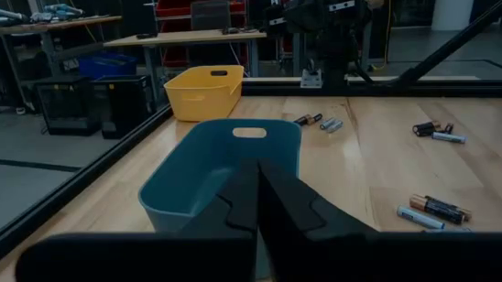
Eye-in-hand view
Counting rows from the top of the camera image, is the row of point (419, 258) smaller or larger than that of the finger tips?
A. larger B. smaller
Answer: A.
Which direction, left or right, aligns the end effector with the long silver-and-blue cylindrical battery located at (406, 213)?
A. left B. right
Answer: B.
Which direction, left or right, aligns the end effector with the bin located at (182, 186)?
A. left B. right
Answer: A.
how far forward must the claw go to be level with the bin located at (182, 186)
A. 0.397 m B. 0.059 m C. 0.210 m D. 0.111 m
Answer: C.
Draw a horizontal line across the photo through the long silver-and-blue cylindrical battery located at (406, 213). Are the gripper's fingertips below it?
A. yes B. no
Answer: B.
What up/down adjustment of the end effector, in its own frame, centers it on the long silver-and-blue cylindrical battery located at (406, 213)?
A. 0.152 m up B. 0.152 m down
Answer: B.
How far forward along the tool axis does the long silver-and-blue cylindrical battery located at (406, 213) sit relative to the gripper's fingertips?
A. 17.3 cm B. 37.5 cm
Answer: A.
